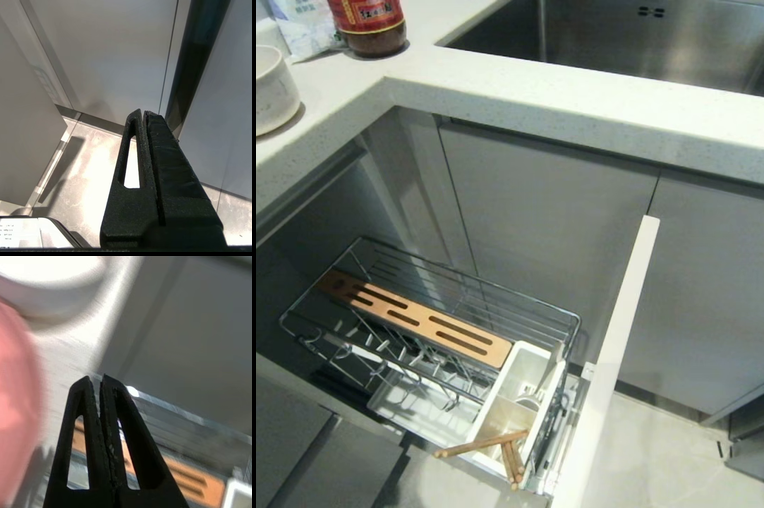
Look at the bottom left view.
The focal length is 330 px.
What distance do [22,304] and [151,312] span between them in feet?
1.016

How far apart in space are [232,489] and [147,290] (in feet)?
1.052

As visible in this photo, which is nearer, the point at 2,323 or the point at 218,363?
the point at 2,323

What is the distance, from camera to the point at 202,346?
1.891 ft

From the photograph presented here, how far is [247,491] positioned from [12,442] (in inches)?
16.78

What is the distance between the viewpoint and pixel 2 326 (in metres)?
0.227

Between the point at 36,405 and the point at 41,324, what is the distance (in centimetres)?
8.6

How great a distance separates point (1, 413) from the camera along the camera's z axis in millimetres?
212

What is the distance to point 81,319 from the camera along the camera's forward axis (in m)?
0.271

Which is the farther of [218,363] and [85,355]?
[218,363]

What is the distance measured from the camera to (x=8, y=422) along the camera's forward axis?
8.22 inches

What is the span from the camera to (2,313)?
0.229 metres

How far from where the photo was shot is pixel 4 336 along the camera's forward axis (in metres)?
0.225

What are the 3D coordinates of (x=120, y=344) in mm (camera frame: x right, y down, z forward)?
(-13, -68, 622)

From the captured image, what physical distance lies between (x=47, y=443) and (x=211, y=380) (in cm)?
49.1

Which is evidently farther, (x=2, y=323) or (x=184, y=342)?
(x=184, y=342)

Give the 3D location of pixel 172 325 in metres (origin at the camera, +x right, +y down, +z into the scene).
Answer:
(0.070, -0.087, 0.544)

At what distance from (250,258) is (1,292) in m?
0.290

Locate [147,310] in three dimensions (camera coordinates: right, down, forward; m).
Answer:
(0.029, -0.109, 0.525)

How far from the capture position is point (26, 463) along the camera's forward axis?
0.605 ft

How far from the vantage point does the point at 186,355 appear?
0.610 meters
